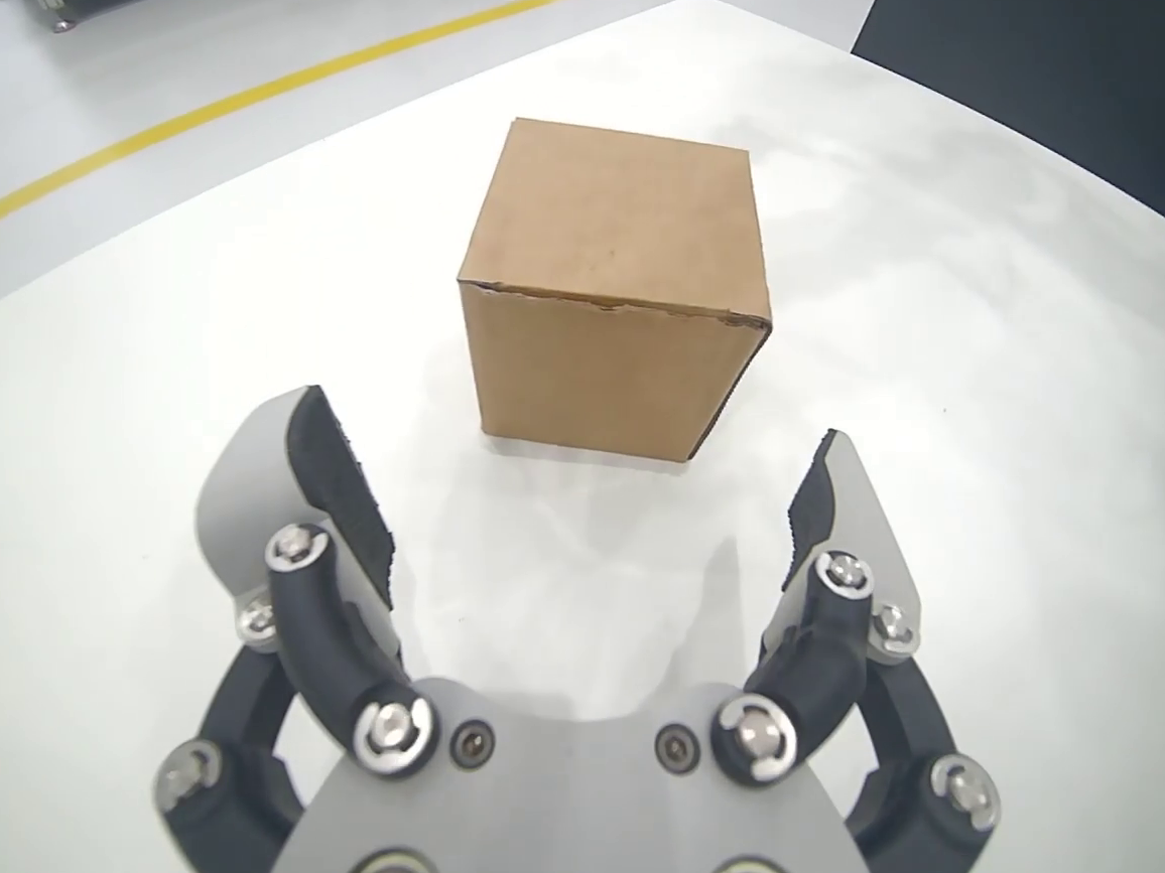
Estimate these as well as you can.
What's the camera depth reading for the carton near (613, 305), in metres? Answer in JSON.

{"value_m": 0.125}

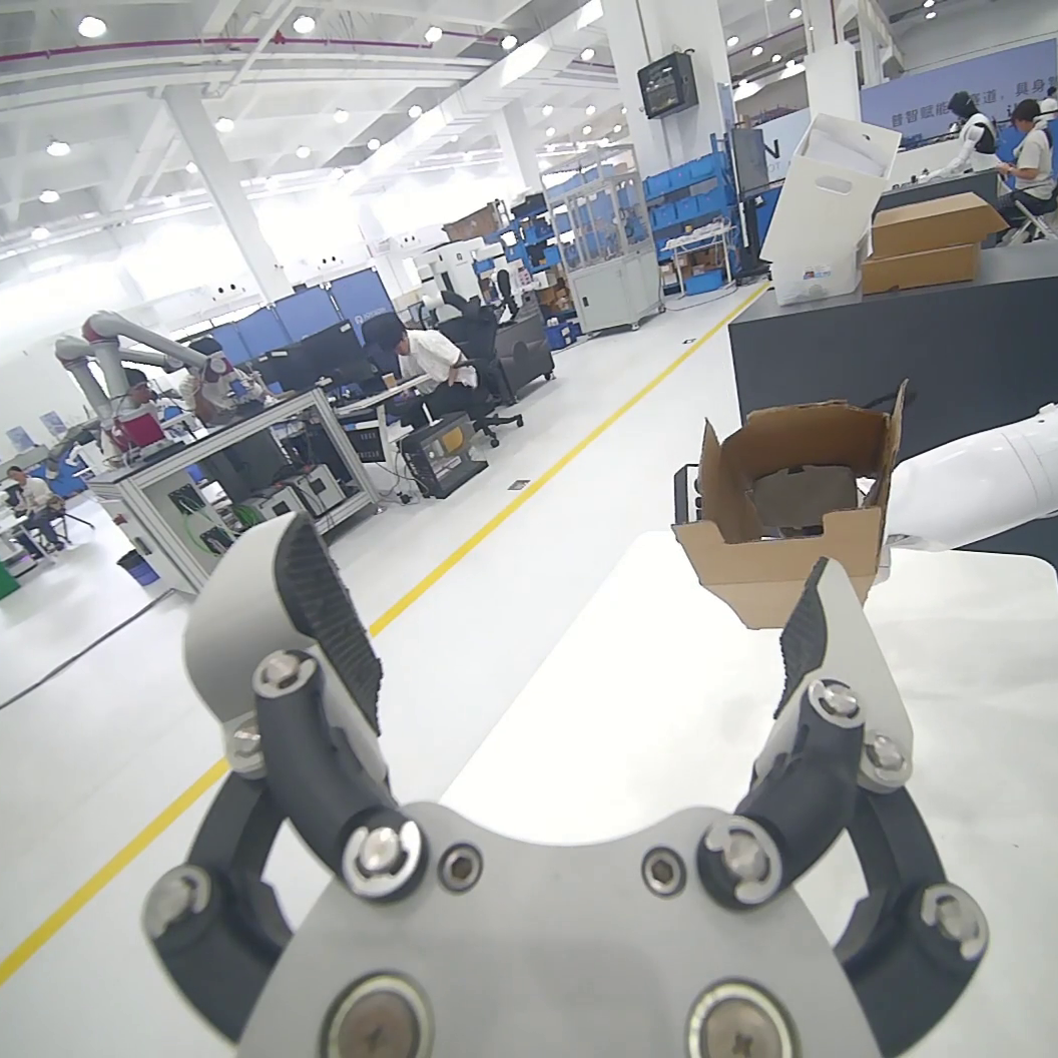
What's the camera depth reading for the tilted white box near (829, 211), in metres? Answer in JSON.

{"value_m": 1.003}

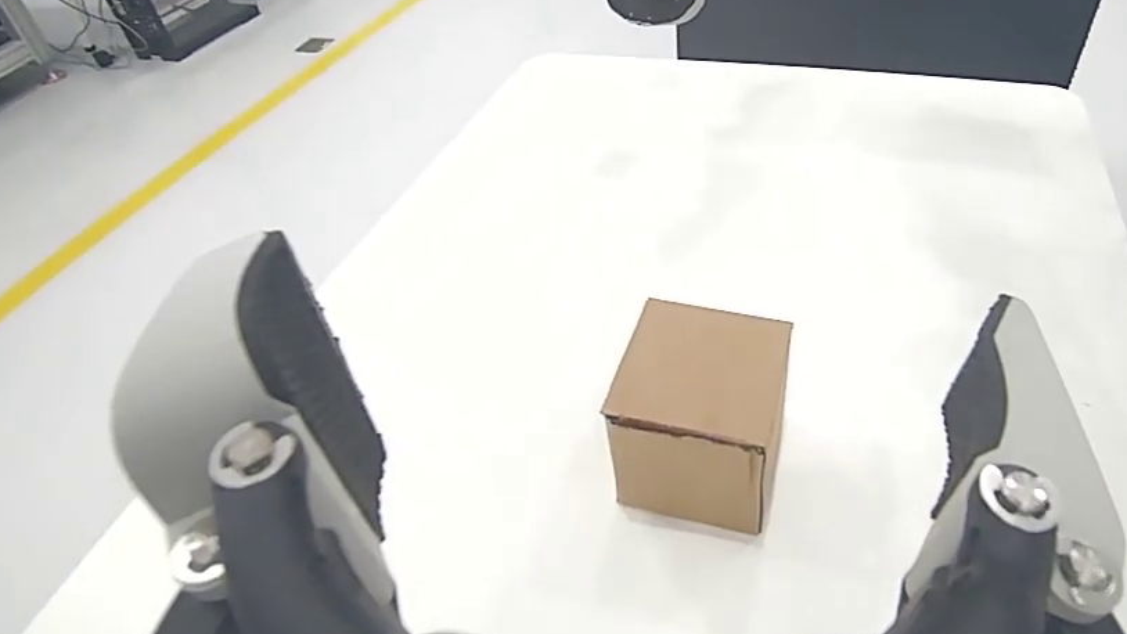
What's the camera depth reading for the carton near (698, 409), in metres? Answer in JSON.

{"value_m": 0.314}

